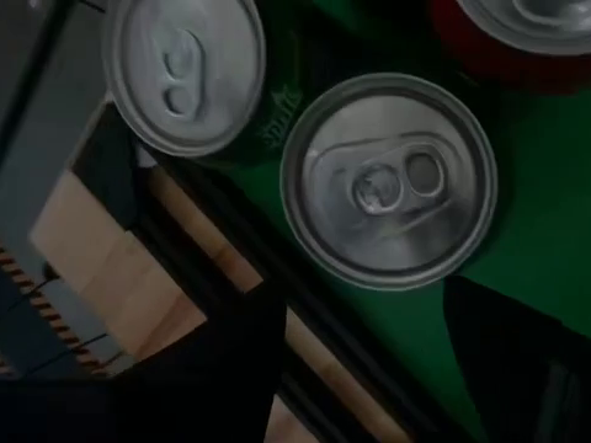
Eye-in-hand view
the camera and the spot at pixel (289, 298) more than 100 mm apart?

yes

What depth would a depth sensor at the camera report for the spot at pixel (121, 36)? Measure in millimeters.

I'd estimate 126 mm.

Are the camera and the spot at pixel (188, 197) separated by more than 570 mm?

no

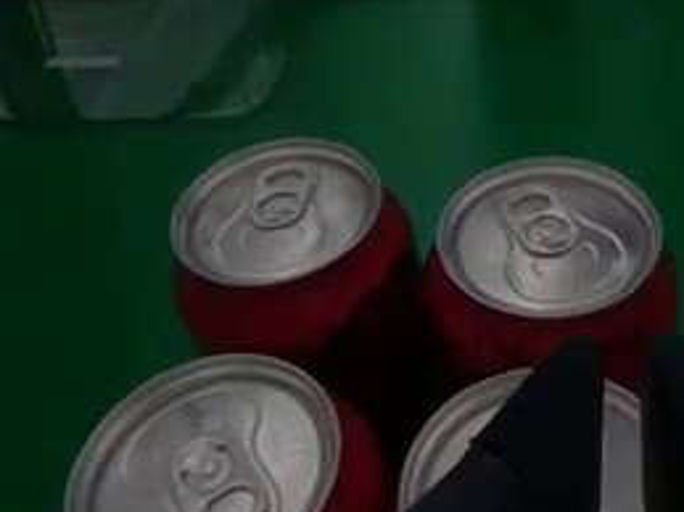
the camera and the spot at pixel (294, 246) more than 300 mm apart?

no

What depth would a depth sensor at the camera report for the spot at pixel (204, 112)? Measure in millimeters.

I'd estimate 484 mm.

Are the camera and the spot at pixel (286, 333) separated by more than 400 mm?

no

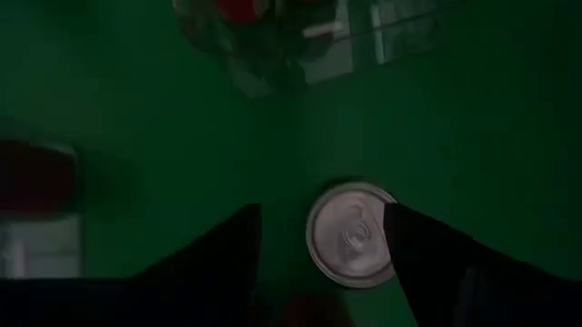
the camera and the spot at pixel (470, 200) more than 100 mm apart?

yes

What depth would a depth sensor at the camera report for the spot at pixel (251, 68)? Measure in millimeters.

I'd estimate 304 mm.

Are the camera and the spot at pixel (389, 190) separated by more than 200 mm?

yes

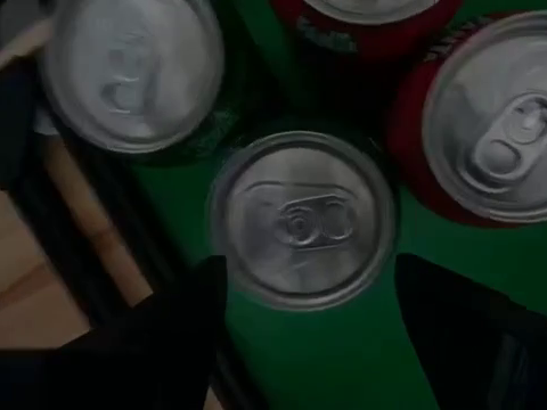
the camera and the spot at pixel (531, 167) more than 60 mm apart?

yes

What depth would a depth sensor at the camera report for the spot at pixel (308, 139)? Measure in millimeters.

I'd estimate 103 mm.

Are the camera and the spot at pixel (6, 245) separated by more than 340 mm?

no

